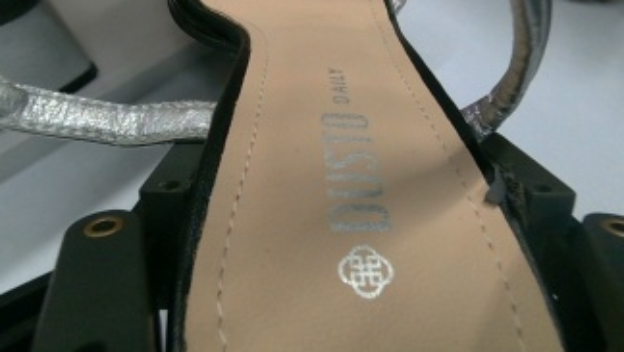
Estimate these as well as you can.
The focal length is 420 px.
In camera coordinates, the spot at pixel <104, 264> has a depth of 60 mm.
Relative to the camera, the spot at pixel <607, 122> sits at a depth of 203 mm.
From the look of it, the spot at pixel <393, 102> is 97 mm from the camera.
Comparing how far the spot at pixel <418, 47> and the spot at pixel <0, 10> are from the camera, the farther is the spot at pixel <418, 47>.
The extra depth of the spot at pixel <255, 25> over the spot at pixel <480, 276> is 61 mm.
The Euclidean distance from the spot at pixel <418, 47> to the spot at pixel <104, 264> measures 201 mm.
